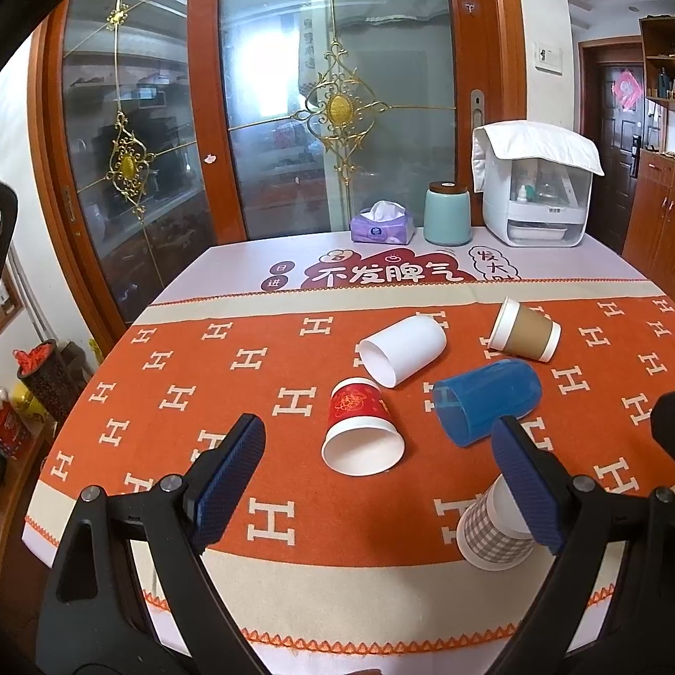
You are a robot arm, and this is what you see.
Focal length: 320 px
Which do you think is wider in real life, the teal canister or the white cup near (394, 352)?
teal canister
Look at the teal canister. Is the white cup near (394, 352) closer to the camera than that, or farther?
closer
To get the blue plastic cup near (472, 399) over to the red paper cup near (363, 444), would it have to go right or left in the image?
left
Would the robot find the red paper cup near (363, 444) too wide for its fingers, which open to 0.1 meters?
No
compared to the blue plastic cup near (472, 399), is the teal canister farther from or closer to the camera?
farther
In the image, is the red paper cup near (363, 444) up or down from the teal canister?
down
